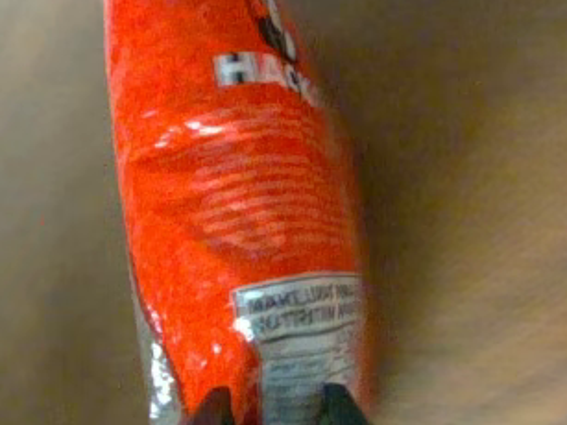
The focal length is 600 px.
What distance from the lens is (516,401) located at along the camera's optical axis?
15.3 centimetres

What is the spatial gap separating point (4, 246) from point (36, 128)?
0.241 feet

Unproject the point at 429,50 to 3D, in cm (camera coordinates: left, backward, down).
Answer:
(-4.1, -16.8, -4.5)

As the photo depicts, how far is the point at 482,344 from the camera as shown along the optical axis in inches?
6.25

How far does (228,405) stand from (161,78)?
0.203 feet

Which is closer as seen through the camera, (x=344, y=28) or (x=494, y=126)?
(x=494, y=126)

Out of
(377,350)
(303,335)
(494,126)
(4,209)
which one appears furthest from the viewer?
(4,209)

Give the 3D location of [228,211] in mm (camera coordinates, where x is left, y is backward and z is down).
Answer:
(10, -103, 0)

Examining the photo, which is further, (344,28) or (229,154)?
(344,28)

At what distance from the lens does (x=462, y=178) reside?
0.162 metres

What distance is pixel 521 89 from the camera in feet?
0.496

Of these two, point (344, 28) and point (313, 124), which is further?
point (344, 28)

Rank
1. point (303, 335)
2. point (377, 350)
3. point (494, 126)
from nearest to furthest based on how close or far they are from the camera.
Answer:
point (303, 335), point (494, 126), point (377, 350)

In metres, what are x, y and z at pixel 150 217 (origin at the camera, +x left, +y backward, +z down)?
(0.024, -0.110, 0.001)

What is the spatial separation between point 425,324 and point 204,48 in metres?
0.100

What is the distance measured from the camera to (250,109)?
11.0cm

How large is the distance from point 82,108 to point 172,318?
0.678 feet

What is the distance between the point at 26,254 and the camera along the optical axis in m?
0.321

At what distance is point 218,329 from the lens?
0.321 ft

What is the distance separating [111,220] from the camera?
269 millimetres

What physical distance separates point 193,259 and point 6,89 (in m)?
0.284

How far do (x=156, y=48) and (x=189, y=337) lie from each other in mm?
55

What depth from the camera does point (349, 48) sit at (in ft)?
0.608
